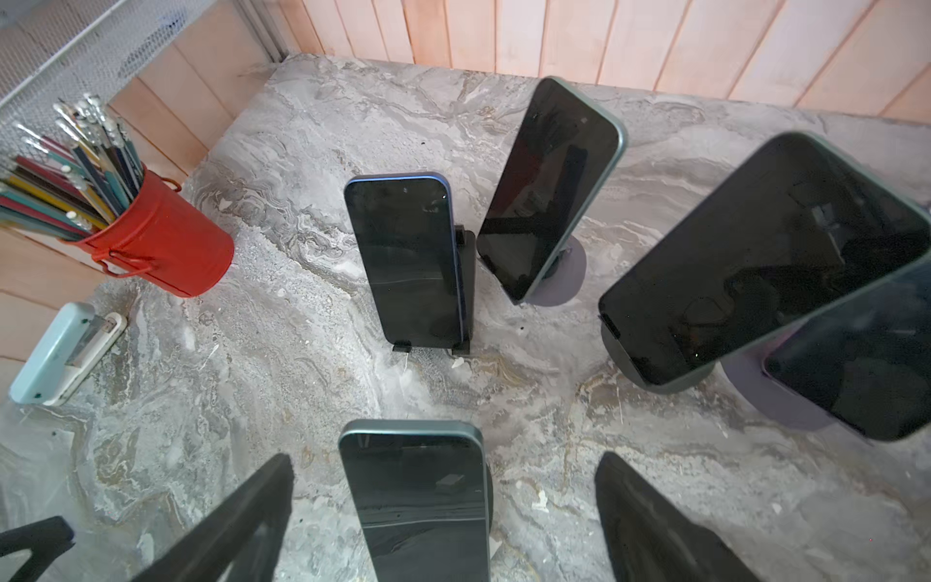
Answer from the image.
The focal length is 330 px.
To come at the phone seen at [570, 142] from its side facing away from the gripper, should you approach it from its left or right, in the camera's view?

Right

Measuring the gap starting at the phone and ending at the gripper, which direction would the ruler point, from the camera's view, right or left?

Left

